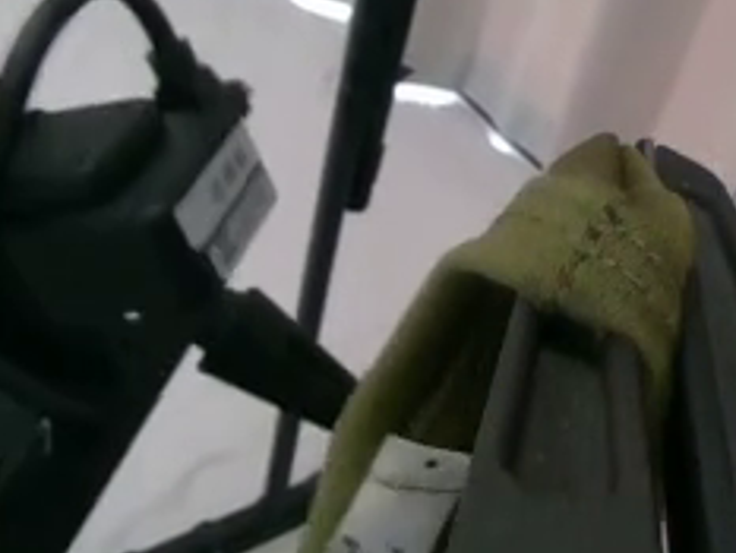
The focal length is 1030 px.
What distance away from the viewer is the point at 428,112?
1.815 metres

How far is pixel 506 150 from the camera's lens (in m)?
1.753

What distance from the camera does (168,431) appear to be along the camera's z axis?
1.233 metres

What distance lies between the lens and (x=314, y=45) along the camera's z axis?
1.908 meters

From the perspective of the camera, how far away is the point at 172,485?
1180 mm

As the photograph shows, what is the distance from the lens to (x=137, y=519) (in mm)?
1141

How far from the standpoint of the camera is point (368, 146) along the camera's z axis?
0.934 metres
